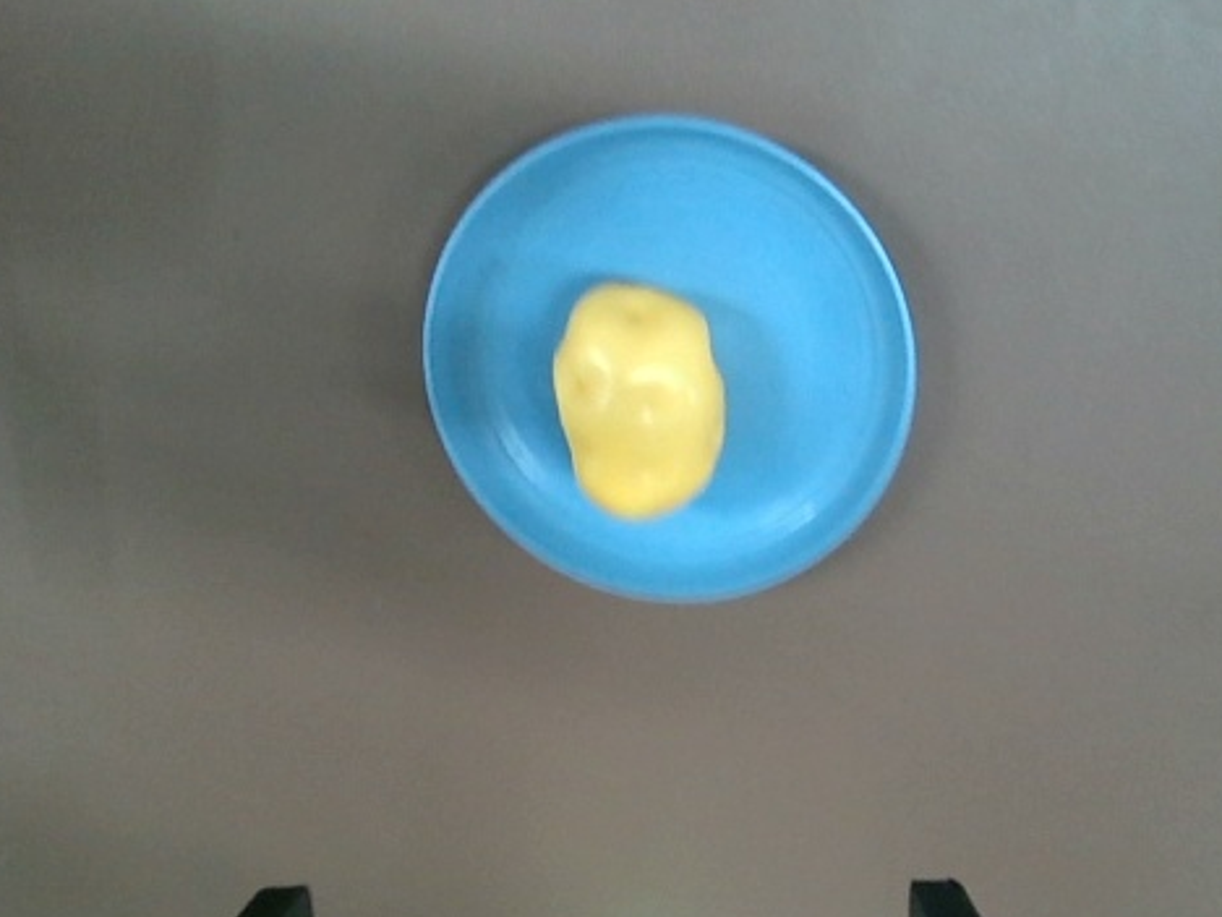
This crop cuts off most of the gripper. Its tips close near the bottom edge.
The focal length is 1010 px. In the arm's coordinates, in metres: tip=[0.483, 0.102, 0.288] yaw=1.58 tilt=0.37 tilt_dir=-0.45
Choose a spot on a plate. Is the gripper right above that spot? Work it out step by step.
Plate: pixel (701, 210)
Going straight down, the gripper lands at: (759, 391)
Error right in the picture ≈ -0.024 m
Error up in the picture ≈ 0.070 m
Picture right, in the arm's axes = (cos(yaw), sin(yaw)) = (cos(1.58), sin(1.58)) = (-0.009, 1.000)
Picture up, in the arm's axes = (-sin(yaw), cos(yaw)) = (-1.000, -0.009)
Move = error right × picture right + error up × picture up = -0.024 × (-0.009, 1.000) + 0.070 × (-1.000, -0.009) = (-0.070, -0.025) m
Goal = tip + move = (0.483, 0.102) + (-0.070, -0.025) = (0.413, 0.077) m
Length of the move = √((-0.070)² + (-0.025)²) = 0.074 m
Lined up (within 0.02 m)? 0.074 ≥ 0.02, so no
